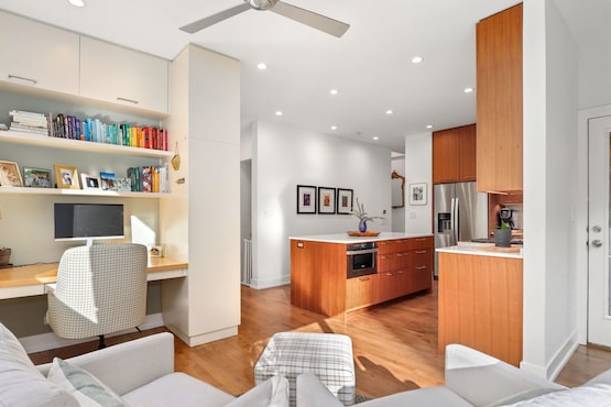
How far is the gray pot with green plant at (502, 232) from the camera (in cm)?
265.8
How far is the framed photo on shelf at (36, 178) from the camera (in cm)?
272.5
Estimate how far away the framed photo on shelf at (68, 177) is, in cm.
284.4
